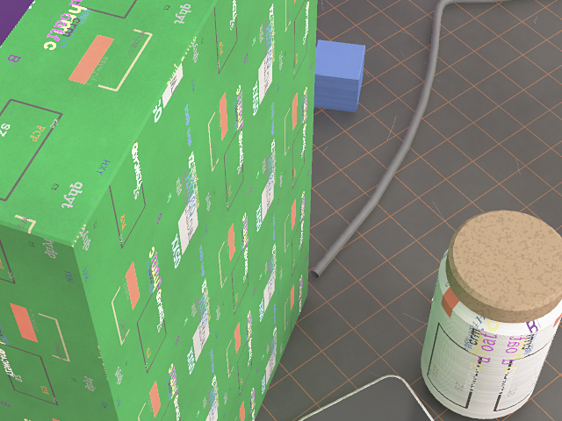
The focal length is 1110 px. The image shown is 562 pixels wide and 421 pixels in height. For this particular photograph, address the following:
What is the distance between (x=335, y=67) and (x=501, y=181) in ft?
0.42

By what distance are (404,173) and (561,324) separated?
139mm

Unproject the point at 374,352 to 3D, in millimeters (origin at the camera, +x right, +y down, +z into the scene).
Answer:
(53, 80, 624)

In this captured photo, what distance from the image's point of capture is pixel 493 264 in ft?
1.72

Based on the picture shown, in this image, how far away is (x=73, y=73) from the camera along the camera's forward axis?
0.32 meters

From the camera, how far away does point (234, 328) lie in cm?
49.0

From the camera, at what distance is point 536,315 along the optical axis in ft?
1.70

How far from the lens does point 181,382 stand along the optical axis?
42.8 centimetres

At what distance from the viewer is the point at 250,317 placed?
0.52m

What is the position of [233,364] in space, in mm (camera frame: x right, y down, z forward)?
(-22, 71, 507)

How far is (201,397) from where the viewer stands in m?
0.47

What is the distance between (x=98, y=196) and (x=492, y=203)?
43.3 centimetres

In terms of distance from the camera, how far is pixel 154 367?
1.268 ft

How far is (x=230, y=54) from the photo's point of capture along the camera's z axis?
1.213 ft

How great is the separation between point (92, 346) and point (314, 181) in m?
0.38

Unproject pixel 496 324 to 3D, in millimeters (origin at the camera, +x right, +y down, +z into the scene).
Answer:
(102, 54, 523)
